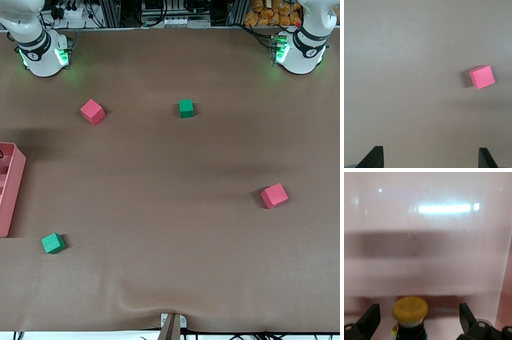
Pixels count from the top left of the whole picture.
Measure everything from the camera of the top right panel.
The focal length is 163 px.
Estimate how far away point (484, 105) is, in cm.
59.9
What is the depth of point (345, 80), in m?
0.568
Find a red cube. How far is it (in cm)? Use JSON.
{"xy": [482, 77], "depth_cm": 51.7}
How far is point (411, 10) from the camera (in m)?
0.522
